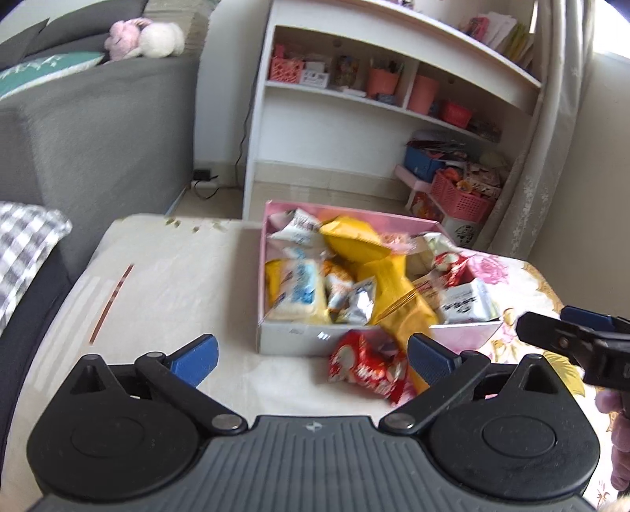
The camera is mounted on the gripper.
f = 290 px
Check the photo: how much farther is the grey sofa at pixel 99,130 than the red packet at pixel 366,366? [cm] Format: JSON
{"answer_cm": 13.0}
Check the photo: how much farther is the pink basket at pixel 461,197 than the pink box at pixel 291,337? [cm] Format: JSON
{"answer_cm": 67.0}
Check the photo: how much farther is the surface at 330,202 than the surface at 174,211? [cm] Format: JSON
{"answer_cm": 29.4}
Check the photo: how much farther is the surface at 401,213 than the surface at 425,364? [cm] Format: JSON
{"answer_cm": 114.8}
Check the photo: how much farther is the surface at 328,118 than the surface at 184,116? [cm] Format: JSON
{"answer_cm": 29.2}
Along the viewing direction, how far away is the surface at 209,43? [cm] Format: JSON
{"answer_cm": 77.6}
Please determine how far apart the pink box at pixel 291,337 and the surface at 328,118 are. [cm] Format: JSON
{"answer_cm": 107.9}
